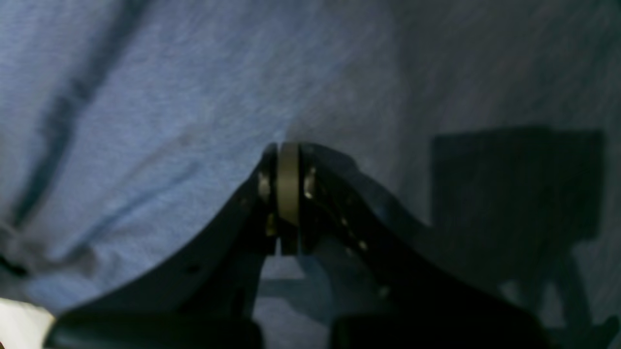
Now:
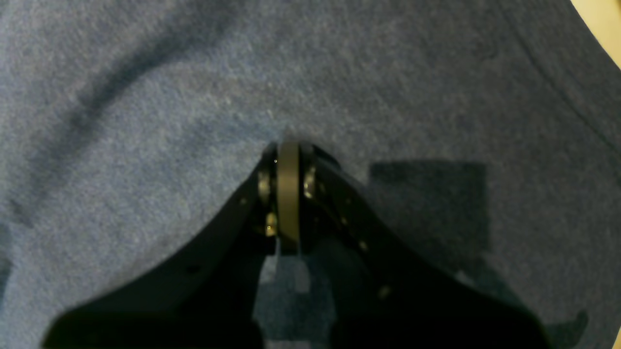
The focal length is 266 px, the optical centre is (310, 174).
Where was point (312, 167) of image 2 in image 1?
on the gripper
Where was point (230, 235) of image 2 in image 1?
on the gripper
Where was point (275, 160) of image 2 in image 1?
on the gripper
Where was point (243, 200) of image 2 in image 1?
on the gripper
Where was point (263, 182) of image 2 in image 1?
on the gripper
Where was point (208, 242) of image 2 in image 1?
on the gripper
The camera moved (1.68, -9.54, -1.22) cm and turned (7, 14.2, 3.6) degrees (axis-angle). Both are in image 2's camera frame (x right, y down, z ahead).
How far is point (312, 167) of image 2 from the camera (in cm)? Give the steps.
Same point in image 1: it moves with the camera, so can't triangulate
Estimated depth ≈ 9.4 cm
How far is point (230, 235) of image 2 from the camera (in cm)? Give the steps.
Same point in image 1: it moves with the camera, so can't triangulate
Estimated depth ≈ 6.8 cm
